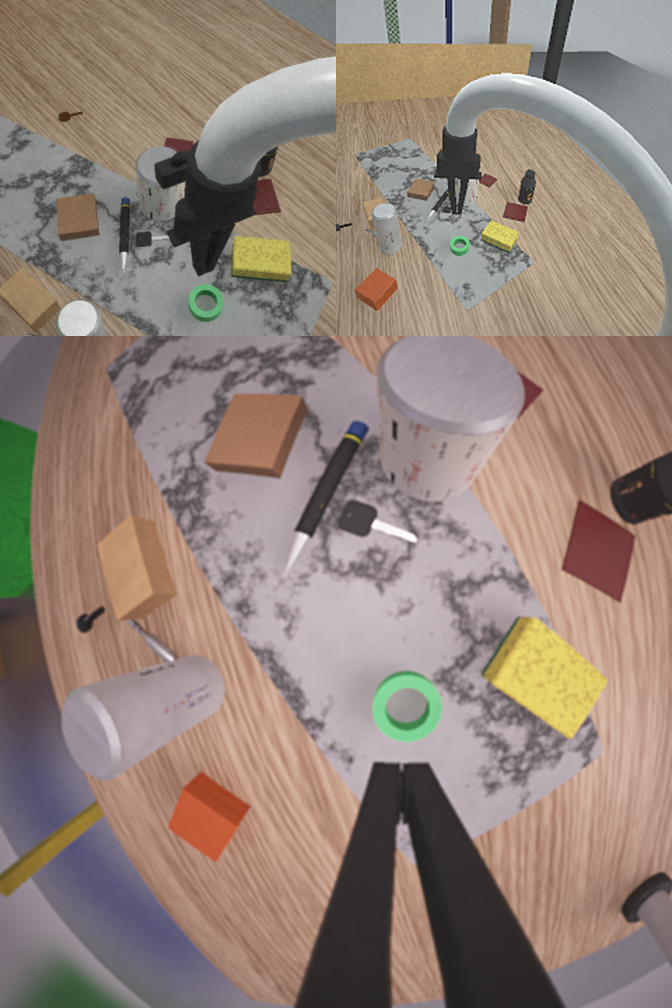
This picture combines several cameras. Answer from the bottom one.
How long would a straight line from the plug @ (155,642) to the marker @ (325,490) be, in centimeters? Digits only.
18.8
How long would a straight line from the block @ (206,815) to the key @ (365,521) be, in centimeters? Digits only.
27.0
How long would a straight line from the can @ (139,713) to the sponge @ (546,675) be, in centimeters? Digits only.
25.7
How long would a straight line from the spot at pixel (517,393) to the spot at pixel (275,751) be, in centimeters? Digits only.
29.8
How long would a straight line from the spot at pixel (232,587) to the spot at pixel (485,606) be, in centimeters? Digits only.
19.5
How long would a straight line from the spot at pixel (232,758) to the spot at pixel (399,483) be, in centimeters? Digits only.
25.9
